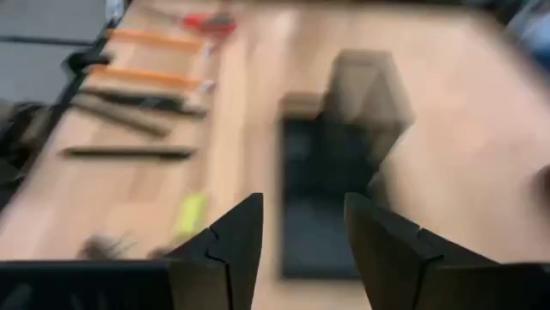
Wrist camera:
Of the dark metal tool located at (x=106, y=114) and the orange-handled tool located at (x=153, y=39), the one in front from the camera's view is the dark metal tool.
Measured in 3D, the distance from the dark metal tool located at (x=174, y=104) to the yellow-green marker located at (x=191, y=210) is one hundred fifty-five millimetres.
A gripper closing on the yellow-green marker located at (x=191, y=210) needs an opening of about twenty-two millimetres.
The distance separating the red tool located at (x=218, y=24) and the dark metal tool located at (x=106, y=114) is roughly two hundred thirty-nine millimetres.
